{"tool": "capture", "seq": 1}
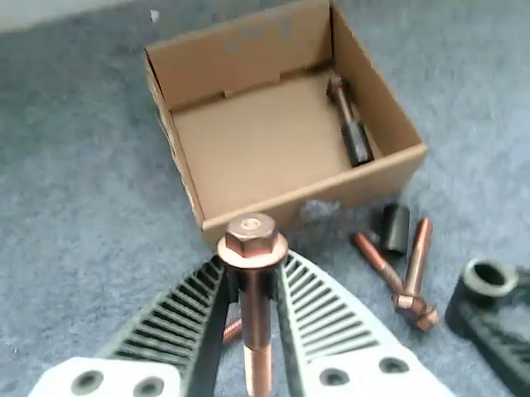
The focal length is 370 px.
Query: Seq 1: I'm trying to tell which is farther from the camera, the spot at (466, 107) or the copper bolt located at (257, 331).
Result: spot at (466, 107)
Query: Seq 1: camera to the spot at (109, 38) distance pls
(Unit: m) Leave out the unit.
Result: 0.360
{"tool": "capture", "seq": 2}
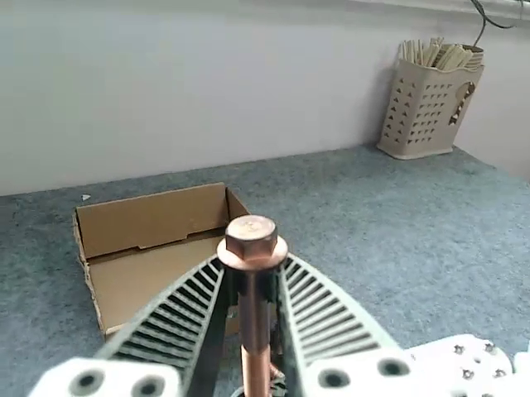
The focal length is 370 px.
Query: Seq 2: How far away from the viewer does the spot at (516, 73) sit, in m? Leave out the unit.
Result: 0.761
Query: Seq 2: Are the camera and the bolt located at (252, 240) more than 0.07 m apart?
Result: yes
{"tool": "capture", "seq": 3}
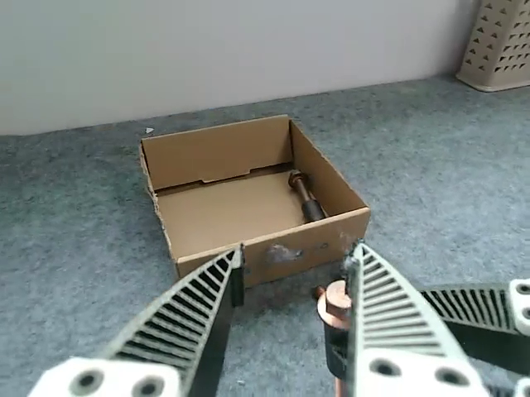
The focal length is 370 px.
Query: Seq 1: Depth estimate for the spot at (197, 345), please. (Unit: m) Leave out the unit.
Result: 0.084
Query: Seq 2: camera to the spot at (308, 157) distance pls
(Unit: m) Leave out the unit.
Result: 0.623
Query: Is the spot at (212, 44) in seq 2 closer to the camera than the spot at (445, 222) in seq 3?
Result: no
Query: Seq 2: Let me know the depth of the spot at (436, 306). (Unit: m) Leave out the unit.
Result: 0.360
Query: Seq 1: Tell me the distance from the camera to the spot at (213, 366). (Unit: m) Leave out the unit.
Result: 0.095
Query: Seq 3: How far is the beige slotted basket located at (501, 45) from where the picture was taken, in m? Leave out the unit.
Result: 0.532
